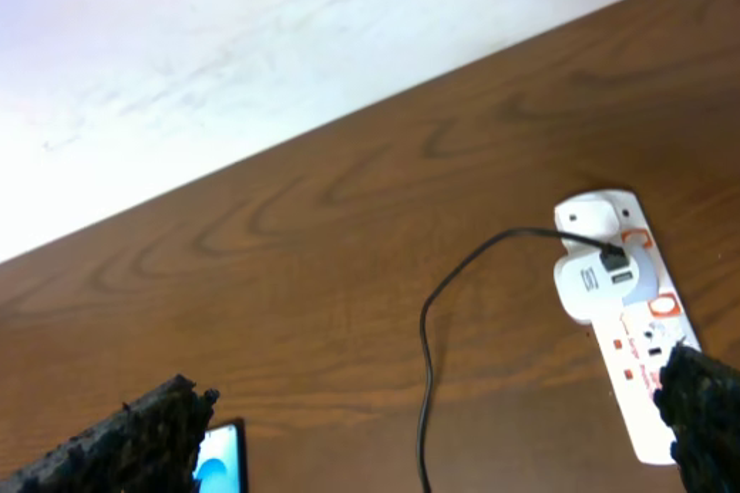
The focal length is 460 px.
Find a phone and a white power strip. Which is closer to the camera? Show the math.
Phone: pixel (219, 472), depth ≈ 46.1 cm
White power strip: pixel (621, 300), depth ≈ 32.4 cm
Comparison: 32.4 < 46.1
Closer: white power strip
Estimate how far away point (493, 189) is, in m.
0.455
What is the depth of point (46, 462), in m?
0.062
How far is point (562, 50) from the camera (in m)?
0.476
